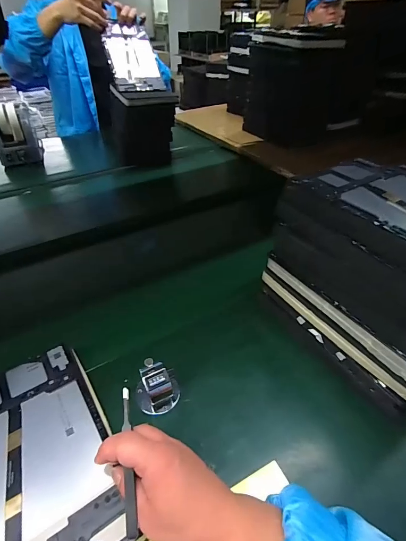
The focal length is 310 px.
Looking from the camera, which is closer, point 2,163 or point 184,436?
point 184,436

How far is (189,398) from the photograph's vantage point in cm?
39.1

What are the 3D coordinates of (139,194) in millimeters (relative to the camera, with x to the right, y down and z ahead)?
(-206, -246, 1015)

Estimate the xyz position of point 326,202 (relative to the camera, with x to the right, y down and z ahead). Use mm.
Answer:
(137, -75, 351)

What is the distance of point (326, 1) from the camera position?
166.6 centimetres

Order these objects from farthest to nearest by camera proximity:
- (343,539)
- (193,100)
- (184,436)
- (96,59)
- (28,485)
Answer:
(193,100) → (96,59) → (184,436) → (28,485) → (343,539)

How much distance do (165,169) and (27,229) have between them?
1.481 ft

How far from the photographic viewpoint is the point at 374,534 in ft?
0.81

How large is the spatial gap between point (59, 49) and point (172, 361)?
3.942 feet

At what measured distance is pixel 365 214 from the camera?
32.8 centimetres

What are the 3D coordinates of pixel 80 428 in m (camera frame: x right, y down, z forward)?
(-0.134, 0.173, 0.335)

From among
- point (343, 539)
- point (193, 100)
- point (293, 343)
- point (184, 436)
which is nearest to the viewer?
point (343, 539)

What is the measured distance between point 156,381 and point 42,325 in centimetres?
28.9

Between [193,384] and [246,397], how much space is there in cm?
7.3

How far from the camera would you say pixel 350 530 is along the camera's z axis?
9.61 inches

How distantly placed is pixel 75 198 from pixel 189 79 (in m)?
1.22

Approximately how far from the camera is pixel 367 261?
32.4 centimetres

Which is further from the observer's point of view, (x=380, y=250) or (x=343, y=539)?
(x=380, y=250)

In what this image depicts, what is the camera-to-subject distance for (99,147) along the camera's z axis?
1.25 meters

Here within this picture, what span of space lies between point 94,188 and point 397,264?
34.14 inches

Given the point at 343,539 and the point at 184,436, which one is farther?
the point at 184,436

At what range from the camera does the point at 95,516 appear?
27.5 cm

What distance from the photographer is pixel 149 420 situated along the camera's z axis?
0.37m
